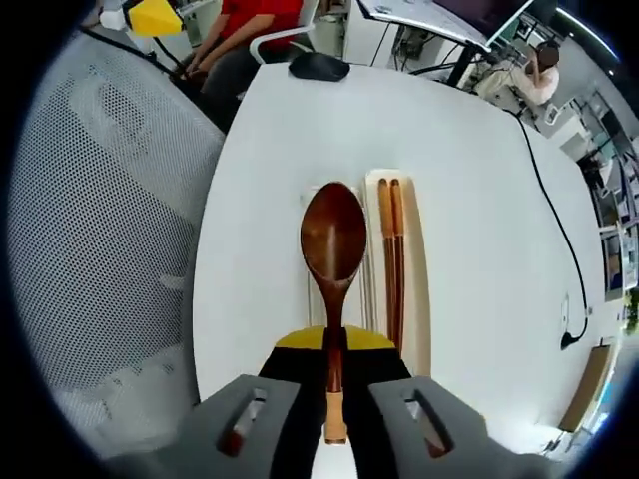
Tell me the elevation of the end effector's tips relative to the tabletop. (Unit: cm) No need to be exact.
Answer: 5 cm
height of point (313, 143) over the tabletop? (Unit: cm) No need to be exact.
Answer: 0 cm
